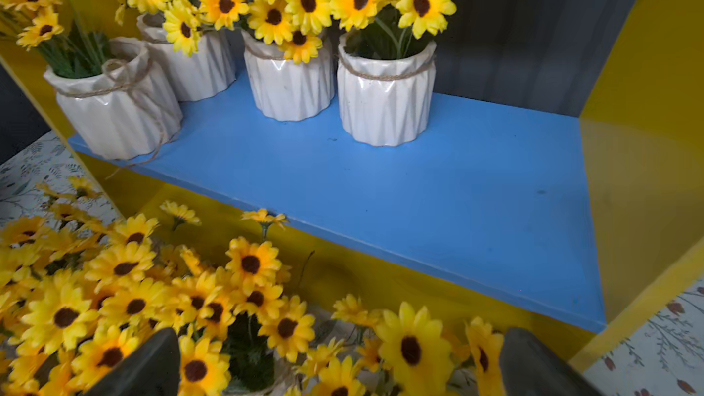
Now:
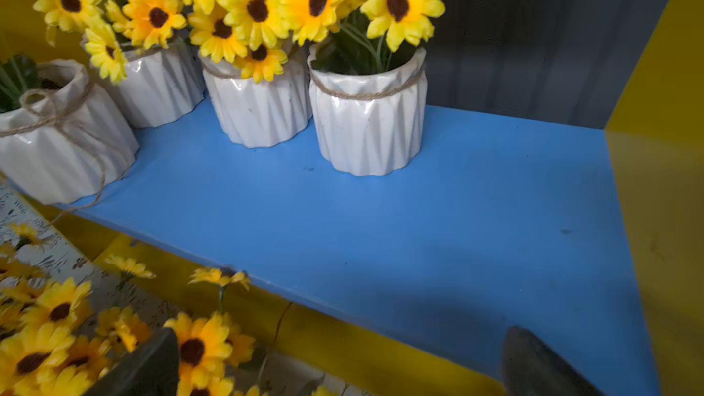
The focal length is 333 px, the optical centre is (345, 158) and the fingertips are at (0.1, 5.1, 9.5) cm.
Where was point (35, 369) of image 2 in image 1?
[129, 272]
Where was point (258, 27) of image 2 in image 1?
[308, 17]
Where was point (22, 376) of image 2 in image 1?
[121, 275]
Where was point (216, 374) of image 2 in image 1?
[270, 279]
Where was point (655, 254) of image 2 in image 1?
[607, 206]
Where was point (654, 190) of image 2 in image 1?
[610, 159]
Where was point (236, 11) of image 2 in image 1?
[293, 3]
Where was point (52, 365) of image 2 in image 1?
[142, 269]
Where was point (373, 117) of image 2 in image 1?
[392, 95]
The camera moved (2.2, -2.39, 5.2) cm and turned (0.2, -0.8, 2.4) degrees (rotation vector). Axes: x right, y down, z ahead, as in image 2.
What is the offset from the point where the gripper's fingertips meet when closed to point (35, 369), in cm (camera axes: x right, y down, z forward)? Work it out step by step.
Match in image 1: (129, 272)
Lens distortion: small
Corrected for the turn = (129, 272) rotated by (-0.2, 0.8, -2.4) degrees = (140, 281)
Shift in x = 140 - 35 = 105 px
Pixels from centre = 140 - 345 = -205 px
Depth = (focal length · move right - pixels from centre · move ahead) / shift = (333 · 2.2 - (-205) · 5.2) / 105 = (732.6 - (-1066)) / 105 = 1798.6 / 105 = 17.1 cm
Right of the camera ≈ -15.9 cm
Down from the camera ≈ 10.1 cm
Offset = (right, down, depth) - fingertips = (-15.9, 10.1, 17.1) - (0.1, 5.1, 9.5) = (-16.0, 5.0, 7.6) cm
Between the fingers? no
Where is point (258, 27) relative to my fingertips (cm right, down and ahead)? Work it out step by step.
Match in image 1: (308, 17)
Lens distortion: small
Corrected for the turn = (308, 17) rotated by (-0.2, 0.8, -2.4) degrees = (307, 20)
Shift in x = 307 - 258 = 49 px
Pixels from centre = 307 - 345 = -38 px
Depth = (focal length · move right - pixels from centre · move ahead) / shift = (333 · 2.2 - (-38) · 5.2) / 49 = (732.6 - (-197.6)) / 49 = 930.2 / 49 = 19.0 cm
Right of the camera ≈ -4.9 cm
Down from the camera ≈ -7.0 cm
Offset = (right, down, depth) - fingertips = (-4.9, -7.0, 19.0) - (0.1, 5.1, 9.5) = (-5.0, -12.1, 9.5) cm
Between the fingers? no
